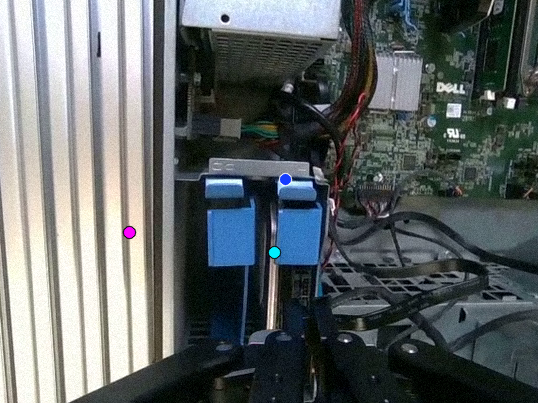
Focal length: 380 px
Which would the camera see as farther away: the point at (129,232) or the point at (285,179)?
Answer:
Between the point at (129,232) and the point at (285,179), the object deeper in the scene is the point at (129,232).
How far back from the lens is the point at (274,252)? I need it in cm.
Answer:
From where the picture was taken, the point at (274,252) is about 17.5 cm away.
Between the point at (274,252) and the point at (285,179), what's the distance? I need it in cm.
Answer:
The distance separating the point at (274,252) and the point at (285,179) is roughly 3.5 cm.
